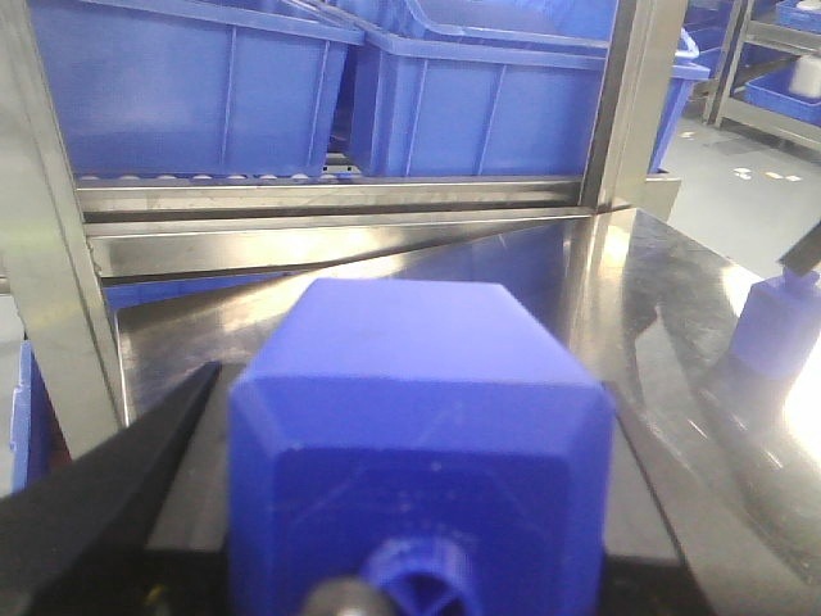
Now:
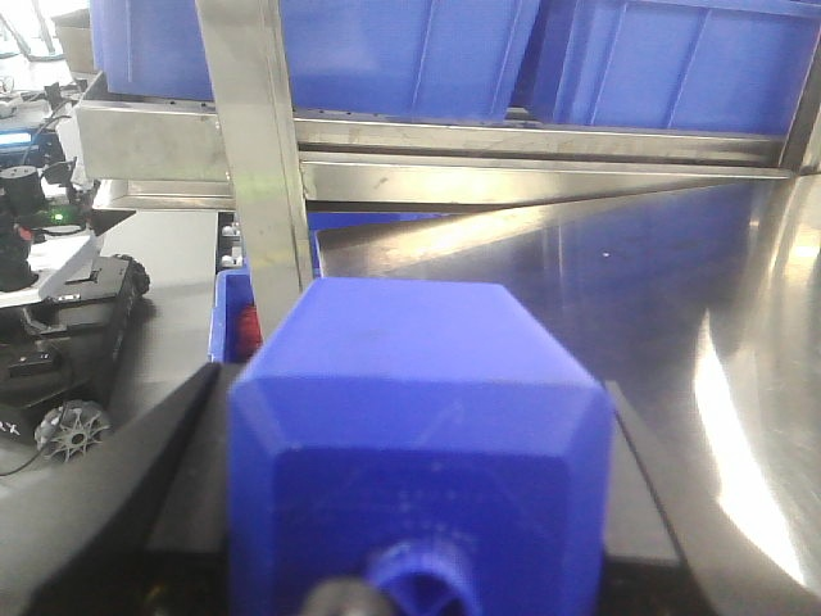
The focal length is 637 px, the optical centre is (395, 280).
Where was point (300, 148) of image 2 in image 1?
[89, 219]
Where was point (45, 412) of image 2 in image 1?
out of view
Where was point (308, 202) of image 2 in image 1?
[102, 279]
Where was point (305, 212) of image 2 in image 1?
[100, 290]
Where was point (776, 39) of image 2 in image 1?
[567, 89]
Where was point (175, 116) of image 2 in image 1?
out of view
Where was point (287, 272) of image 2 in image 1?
[85, 358]
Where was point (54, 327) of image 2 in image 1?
out of view
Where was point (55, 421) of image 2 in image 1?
out of view
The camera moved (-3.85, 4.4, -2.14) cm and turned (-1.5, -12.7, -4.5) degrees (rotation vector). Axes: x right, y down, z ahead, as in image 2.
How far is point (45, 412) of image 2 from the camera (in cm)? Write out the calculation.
Same point in image 1: out of view, so can't triangulate
Estimated depth ≈ 132.3 cm
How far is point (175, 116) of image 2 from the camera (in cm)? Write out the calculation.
Same point in image 1: out of view, so can't triangulate
Estimated depth ≈ 58.6 cm
